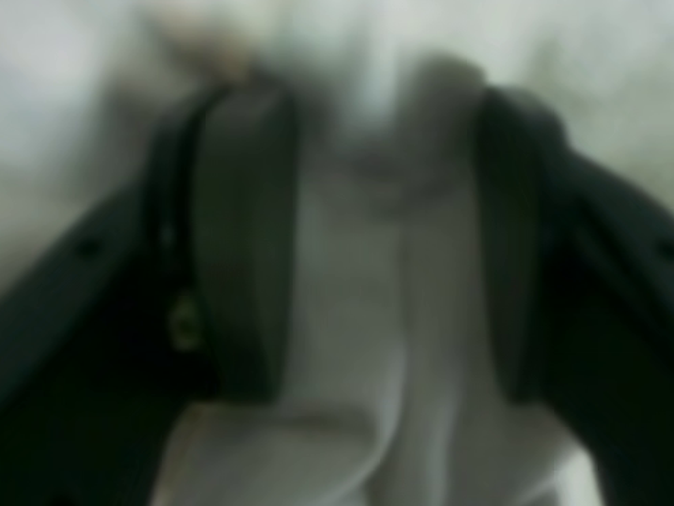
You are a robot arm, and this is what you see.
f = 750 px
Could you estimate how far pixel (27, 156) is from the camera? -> 11.9 cm, roughly.
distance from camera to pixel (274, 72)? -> 11.2 cm or so.
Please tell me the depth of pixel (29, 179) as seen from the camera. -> It's roughly 12.0 cm from the lens.
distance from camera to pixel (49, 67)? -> Around 11.6 cm.
